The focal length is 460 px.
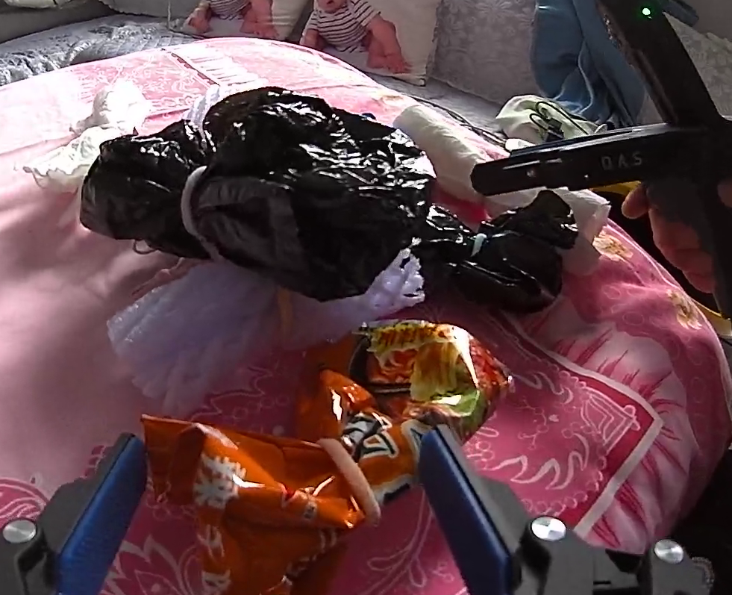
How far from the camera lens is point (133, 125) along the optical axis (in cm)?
28.7

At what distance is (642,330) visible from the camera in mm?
227

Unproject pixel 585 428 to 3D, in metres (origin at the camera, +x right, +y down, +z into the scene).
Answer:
(0.094, 0.052, 0.172)

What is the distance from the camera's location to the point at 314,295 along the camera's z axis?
140 mm

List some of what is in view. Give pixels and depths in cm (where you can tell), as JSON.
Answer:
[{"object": "large black plastic bag", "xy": [276, 187], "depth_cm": 12.8}, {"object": "orange snack wrapper", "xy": [283, 523], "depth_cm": 8.7}, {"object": "lavender foam net", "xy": [194, 337]}]

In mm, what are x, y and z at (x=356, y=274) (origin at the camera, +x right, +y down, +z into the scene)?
(-3, -7, 136)

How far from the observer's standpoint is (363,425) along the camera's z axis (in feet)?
0.391

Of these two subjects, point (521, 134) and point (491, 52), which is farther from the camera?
point (491, 52)

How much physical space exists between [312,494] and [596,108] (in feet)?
3.537

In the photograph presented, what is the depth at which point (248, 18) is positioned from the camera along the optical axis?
116.8 centimetres

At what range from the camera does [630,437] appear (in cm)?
16.8

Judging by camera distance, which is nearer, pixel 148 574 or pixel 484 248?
pixel 148 574

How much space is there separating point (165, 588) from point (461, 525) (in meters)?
0.092

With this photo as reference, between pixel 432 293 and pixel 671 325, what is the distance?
159 millimetres

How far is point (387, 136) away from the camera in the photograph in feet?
0.566

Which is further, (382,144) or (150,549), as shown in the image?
(382,144)

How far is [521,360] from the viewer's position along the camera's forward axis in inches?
8.37

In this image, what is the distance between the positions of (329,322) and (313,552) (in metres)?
0.099
